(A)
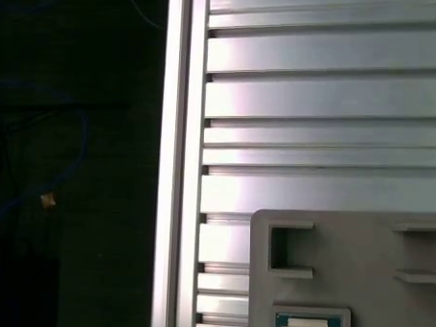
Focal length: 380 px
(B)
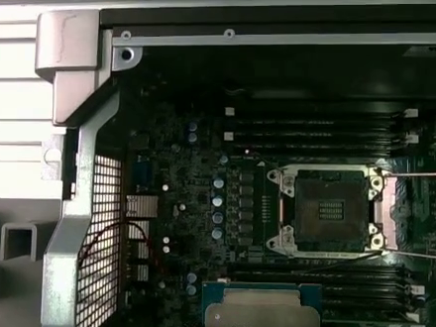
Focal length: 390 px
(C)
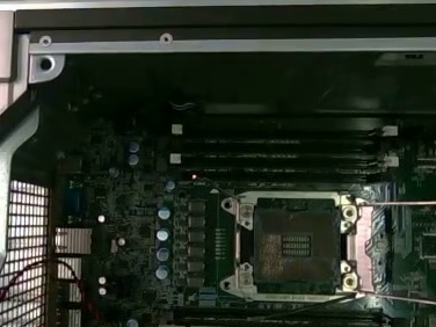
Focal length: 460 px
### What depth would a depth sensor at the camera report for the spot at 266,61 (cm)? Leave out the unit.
19.8

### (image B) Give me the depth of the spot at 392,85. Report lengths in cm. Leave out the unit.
27.1

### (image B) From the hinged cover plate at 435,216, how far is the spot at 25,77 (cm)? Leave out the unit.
37.9

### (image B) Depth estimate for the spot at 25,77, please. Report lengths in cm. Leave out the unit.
36.3

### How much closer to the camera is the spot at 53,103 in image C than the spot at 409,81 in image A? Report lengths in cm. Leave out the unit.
7.6

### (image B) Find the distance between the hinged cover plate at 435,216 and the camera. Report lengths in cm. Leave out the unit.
31.4

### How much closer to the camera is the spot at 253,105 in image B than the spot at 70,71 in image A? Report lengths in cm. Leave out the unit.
96.6

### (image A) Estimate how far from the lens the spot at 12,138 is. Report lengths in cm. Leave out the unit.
127.8

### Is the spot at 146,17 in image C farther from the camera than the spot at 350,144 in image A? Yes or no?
no

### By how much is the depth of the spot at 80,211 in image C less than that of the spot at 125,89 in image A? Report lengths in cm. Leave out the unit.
92.7

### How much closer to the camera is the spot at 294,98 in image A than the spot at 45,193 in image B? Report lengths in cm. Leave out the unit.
4.8

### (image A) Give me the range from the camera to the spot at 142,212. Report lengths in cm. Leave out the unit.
116.2

